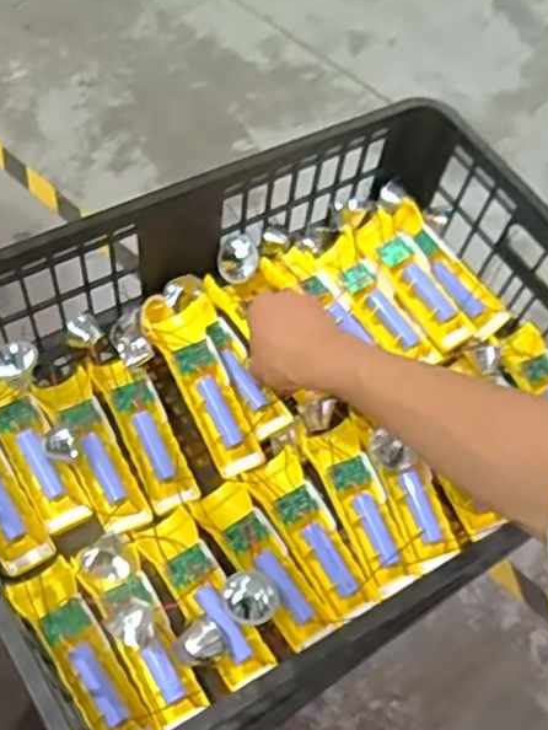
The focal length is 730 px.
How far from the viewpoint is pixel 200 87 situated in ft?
5.70

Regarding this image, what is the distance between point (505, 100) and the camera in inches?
71.44

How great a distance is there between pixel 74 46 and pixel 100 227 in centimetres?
147.0

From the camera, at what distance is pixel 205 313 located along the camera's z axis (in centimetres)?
68.9

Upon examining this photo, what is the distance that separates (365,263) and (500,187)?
0.14 meters

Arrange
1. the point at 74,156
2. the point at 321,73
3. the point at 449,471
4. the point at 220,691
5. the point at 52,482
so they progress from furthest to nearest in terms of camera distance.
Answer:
the point at 321,73
the point at 74,156
the point at 52,482
the point at 220,691
the point at 449,471

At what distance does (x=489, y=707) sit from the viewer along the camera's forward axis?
108.3 centimetres

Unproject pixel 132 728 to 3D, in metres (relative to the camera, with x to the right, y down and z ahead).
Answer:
(-0.106, 0.270, 0.502)

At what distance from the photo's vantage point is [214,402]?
2.098ft

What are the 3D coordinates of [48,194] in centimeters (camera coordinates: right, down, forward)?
(-47.1, -34.3, 157.5)

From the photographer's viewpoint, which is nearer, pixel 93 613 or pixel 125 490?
pixel 93 613

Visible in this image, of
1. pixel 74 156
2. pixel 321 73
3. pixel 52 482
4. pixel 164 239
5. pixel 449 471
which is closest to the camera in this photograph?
pixel 449 471

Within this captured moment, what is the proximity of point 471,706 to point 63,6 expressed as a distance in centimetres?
185.4

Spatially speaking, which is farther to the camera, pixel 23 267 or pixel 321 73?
pixel 321 73

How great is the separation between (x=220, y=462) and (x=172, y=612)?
0.464 ft

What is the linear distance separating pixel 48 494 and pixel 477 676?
2.717ft

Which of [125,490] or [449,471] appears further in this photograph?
[125,490]

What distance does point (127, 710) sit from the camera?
50.8 centimetres

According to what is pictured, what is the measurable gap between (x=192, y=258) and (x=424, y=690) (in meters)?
0.78

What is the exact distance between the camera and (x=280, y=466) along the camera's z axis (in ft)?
2.05

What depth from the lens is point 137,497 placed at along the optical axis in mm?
604

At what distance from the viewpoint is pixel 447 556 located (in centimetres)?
60.8

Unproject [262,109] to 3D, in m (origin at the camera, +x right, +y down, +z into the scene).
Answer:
(-0.029, -0.553, 1.741)
